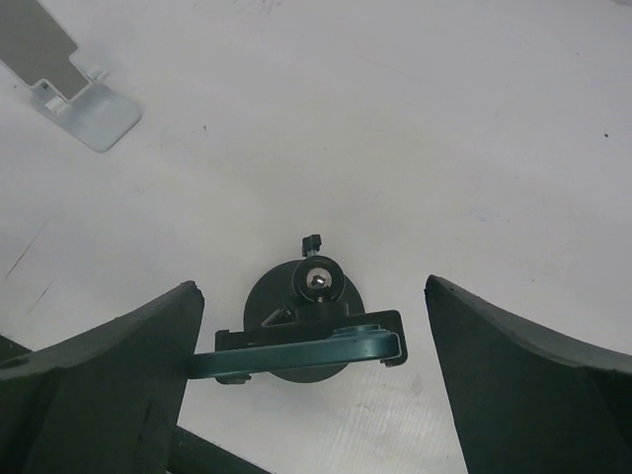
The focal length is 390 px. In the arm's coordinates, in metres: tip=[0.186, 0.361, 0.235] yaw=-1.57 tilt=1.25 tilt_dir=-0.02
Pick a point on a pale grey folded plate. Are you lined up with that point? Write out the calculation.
Pale grey folded plate: at (69, 89)
Going straight down, the gripper lands at: (310, 310)
Offset right in the image ≈ -0.234 m
Offset up in the image ≈ 0.238 m
Image right, in the arm's axes = (cos(yaw), sin(yaw)) = (cos(-1.57), sin(-1.57)) = (0.001, -1.000)
Image up, in the arm's axes = (-sin(yaw), cos(yaw)) = (1.000, 0.001)
Move = offset right × image right + offset up × image up = -0.234 × (0.001, -1.000) + 0.238 × (1.000, 0.001) = (0.238, 0.234) m
Goal = tip + move = (0.186, 0.361) + (0.238, 0.234) = (0.424, 0.595) m
Distance to move = √(0.238² + 0.234²) = 0.334 m
Lined up (within 0.02 m)? 0.334 ≥ 0.02, so no
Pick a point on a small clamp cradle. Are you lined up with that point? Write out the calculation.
Small clamp cradle: at (304, 320)
Going straight down, the gripper lands at: (310, 310)
Offset right in the image ≈ -0.003 m
Offset up in the image ≈ -0.005 m
Image right, in the arm's axes = (cos(yaw), sin(yaw)) = (cos(-1.57), sin(-1.57)) = (0.001, -1.000)
Image up, in the arm's axes = (-sin(yaw), cos(yaw)) = (1.000, 0.001)
Move = offset right × image right + offset up × image up = -0.003 × (0.001, -1.000) + (-0.005) × (1.000, 0.001) = (-0.005, 0.003) m
Goal = tip + move = (0.186, 0.361) + (-0.005, 0.003) = (0.181, 0.364) m
Distance to move = √((-0.005)² + 0.003²) = 0.006 m
Lined up (within 0.02 m)? 0.006 < 0.02, so yes
